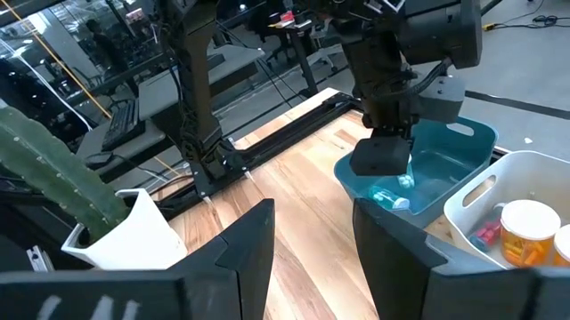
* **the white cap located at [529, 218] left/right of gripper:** right
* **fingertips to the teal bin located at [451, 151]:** 435 millimetres
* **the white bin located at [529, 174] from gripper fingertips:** 360 millimetres
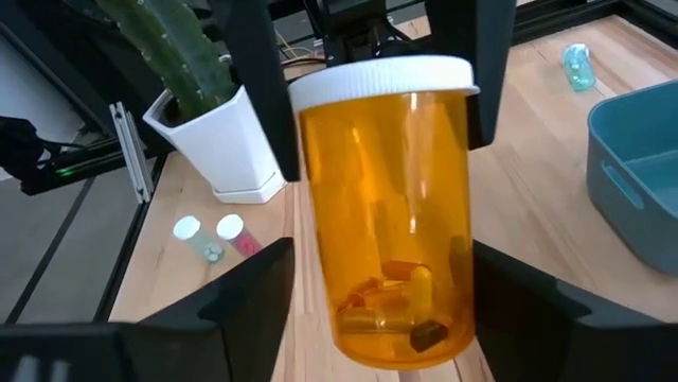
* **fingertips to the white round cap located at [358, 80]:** 57 millimetres
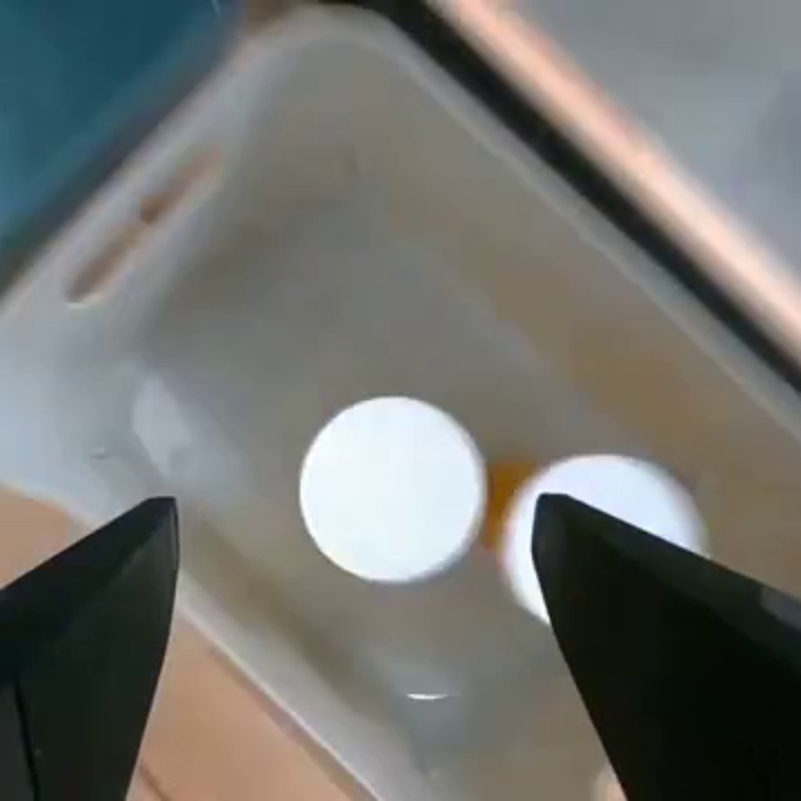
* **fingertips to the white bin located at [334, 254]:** 152 millimetres
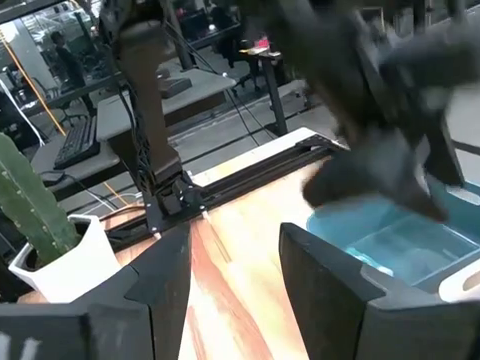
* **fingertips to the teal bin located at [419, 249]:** 431 millimetres
